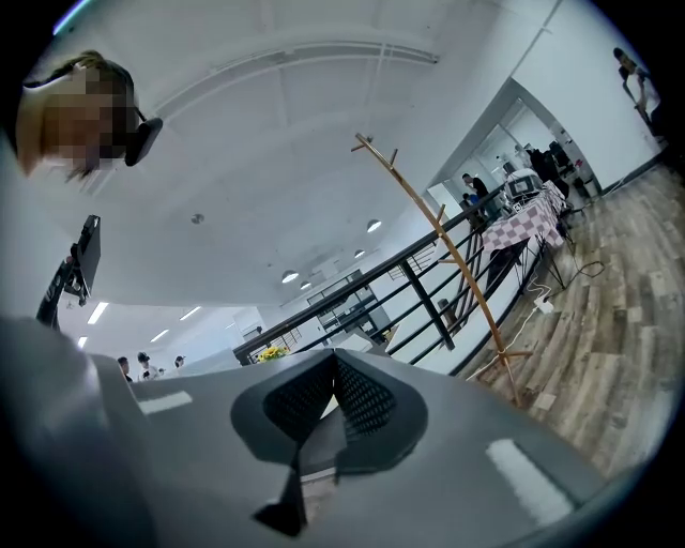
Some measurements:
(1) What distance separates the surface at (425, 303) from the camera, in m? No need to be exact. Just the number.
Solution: 1.14
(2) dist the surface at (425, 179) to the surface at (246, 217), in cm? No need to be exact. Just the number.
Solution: 450
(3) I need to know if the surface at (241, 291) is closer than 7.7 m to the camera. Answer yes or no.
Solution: Yes
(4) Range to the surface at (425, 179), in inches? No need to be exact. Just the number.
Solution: 142
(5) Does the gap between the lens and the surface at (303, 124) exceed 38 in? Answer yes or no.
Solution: Yes
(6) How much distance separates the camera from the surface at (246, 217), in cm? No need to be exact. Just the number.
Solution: 323
